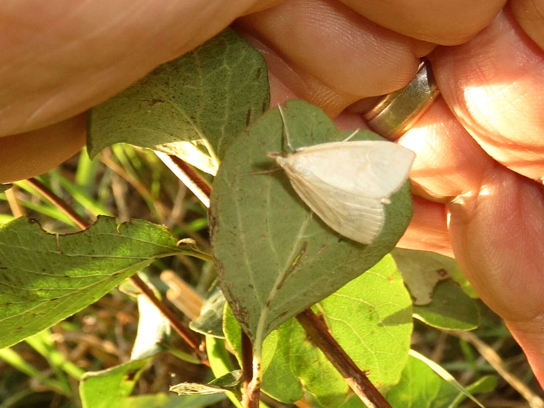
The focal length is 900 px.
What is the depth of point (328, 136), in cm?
13.5
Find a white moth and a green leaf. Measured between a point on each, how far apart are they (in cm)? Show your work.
White moth: at (347, 182), depth ~ 14.7 cm
Green leaf: at (285, 227), depth ~ 13.1 cm
Offset in the image plane ~ 1.1 cm
Depth offset = 14.7 - 13.1 = 1.6 cm
Total distance = sqrt(offset in the image plane**2 + depth offset**2) = sqrt(1.1**2 + 1.6**2) = 1.9 cm
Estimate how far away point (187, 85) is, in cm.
14.1
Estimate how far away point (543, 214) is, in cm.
21.9
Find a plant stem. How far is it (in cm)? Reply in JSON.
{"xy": [132, 278], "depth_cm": 17.1}
